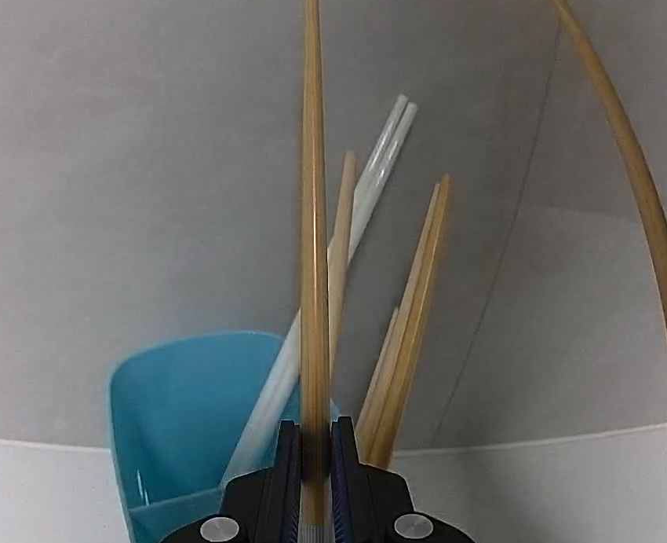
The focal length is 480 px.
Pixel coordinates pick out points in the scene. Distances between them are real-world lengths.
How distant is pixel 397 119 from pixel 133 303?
15.3 centimetres

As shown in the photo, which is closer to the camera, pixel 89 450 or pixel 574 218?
pixel 574 218

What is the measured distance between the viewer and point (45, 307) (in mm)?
221

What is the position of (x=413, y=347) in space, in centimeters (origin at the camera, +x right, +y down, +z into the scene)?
(2.7, 2.5, 15.6)

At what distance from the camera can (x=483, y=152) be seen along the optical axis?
8.43 inches

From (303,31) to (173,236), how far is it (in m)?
0.108

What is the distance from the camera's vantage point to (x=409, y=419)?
11.77 inches

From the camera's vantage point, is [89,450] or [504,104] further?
[89,450]

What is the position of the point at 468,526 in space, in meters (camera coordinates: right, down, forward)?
(0.089, 0.160, 0.268)

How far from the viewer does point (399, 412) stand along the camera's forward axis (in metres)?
0.151

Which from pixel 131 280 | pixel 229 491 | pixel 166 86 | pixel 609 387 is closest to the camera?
pixel 229 491

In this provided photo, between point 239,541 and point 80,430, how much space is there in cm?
25.2

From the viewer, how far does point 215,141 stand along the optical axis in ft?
0.640

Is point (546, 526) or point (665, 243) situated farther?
point (546, 526)

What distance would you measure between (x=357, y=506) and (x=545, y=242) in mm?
205

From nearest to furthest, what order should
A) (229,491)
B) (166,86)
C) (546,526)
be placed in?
(229,491), (166,86), (546,526)

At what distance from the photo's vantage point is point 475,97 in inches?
7.87

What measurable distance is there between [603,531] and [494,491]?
0.092 meters

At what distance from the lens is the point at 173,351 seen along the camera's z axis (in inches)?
7.43

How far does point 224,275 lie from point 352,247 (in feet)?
0.236

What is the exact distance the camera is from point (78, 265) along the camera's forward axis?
213mm

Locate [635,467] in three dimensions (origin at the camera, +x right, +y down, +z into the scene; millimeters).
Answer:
(256, 155, 322)

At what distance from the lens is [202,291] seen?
0.758 ft
